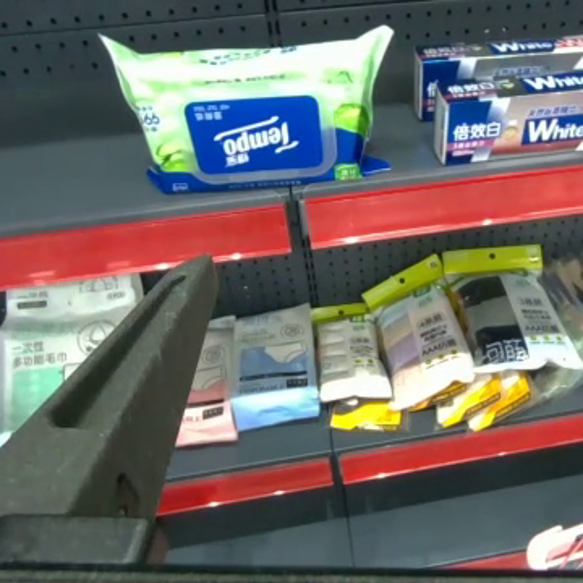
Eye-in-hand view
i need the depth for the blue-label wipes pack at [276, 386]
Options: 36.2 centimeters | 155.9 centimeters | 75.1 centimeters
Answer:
75.1 centimeters
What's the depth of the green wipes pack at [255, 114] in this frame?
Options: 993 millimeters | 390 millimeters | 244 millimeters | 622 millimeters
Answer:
390 millimeters
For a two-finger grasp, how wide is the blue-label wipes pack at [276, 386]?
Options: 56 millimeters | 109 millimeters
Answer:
109 millimeters
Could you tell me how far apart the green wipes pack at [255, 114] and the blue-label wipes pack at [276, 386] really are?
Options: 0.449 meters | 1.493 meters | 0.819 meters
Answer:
0.449 meters
